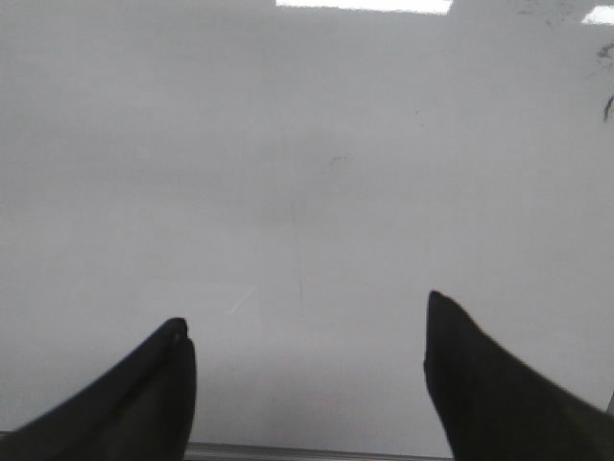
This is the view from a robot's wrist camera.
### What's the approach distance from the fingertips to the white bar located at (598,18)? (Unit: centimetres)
18.5 cm forward.

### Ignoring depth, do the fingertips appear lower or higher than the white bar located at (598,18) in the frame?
In the frame, the fingertips appear lower than the white bar located at (598,18).

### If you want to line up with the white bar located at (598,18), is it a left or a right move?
Right, as far as I can tell.

